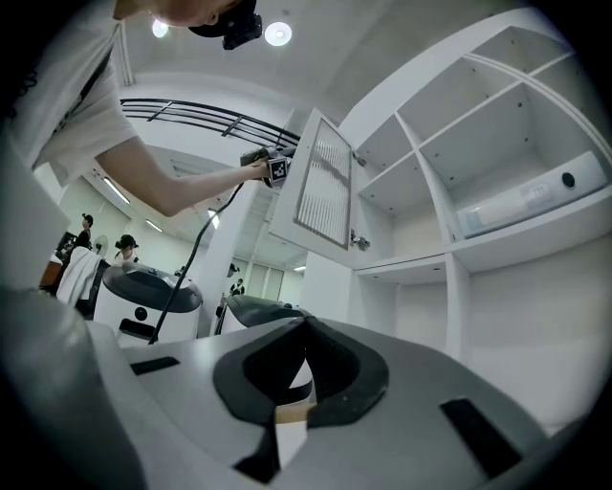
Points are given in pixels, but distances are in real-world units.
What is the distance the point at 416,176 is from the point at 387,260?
0.331 m

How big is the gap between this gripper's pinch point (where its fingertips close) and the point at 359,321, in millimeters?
379

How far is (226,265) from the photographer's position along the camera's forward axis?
1.236m

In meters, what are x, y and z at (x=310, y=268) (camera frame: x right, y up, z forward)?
(0.034, -0.222, 1.367)

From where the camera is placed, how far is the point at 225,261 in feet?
4.069

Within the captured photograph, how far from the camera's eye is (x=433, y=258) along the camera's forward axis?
23.1 cm

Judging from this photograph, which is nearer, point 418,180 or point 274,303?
point 418,180

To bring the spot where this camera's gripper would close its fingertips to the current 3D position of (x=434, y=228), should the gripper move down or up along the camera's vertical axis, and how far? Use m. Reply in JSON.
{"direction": "up", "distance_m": 0.115}

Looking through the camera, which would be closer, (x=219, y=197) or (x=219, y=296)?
(x=219, y=296)

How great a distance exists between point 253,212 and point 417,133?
111.77 inches

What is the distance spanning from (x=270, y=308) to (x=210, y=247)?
0.941 meters

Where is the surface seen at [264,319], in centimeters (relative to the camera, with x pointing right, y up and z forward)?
(-19.3, -33.8, 60.6)

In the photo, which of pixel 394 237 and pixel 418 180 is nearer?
pixel 418 180

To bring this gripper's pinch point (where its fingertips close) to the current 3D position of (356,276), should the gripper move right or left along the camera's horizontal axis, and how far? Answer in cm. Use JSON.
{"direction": "right", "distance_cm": 16.2}

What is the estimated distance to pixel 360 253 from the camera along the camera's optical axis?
1.557ft

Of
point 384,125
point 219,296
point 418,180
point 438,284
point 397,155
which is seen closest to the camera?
point 438,284

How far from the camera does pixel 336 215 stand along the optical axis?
461mm

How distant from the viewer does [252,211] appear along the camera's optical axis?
9.180 feet

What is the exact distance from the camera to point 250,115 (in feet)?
7.317

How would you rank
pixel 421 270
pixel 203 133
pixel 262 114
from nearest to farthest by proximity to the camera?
pixel 421 270
pixel 203 133
pixel 262 114

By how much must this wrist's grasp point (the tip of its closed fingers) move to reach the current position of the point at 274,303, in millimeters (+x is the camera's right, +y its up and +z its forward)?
(-164, -262, 631)

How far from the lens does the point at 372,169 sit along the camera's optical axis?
0.664 metres

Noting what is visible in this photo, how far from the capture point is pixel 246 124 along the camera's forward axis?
1844mm

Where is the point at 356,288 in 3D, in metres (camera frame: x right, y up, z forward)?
(0.151, -0.132, 0.420)

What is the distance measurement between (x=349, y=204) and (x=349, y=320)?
1.283 feet

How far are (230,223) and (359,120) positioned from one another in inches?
72.44

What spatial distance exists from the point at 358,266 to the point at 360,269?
16 millimetres
